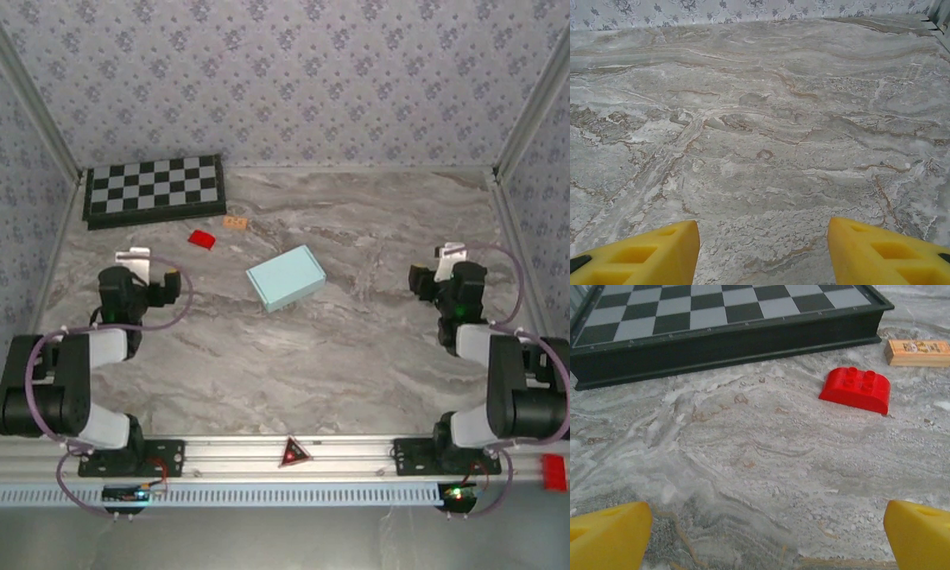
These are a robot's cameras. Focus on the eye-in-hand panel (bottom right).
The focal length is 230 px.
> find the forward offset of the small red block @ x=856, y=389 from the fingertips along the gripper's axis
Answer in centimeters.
13.5
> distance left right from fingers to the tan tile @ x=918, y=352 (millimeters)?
right by 160
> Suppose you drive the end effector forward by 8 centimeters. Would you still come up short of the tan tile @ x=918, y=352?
yep
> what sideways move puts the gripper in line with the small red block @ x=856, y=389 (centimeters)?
right by 8.1
